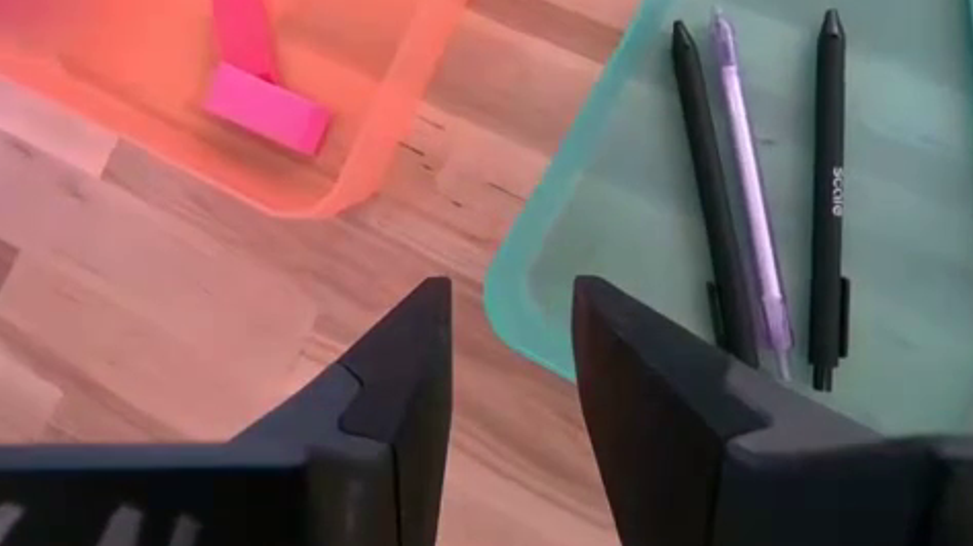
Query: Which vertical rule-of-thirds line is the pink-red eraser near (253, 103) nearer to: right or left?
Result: Left.
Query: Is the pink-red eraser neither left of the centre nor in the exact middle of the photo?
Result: No.
